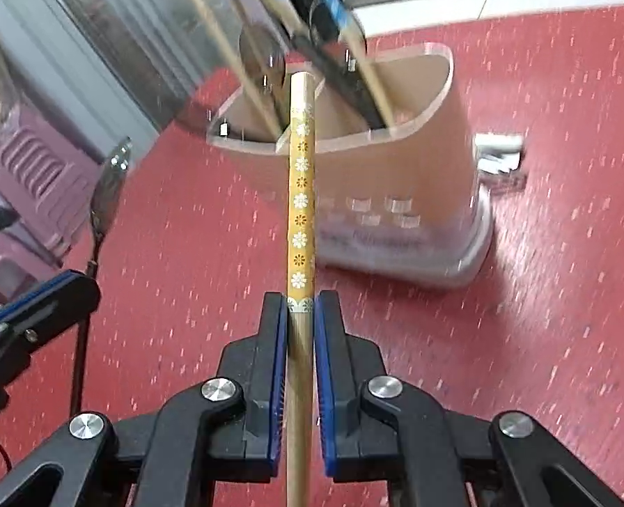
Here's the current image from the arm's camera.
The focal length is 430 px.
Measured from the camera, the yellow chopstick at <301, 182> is 13.3 cm away.
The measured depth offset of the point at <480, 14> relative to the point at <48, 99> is 19.7 cm.
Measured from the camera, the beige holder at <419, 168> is 19.9 cm away.
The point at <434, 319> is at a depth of 26.5 cm.
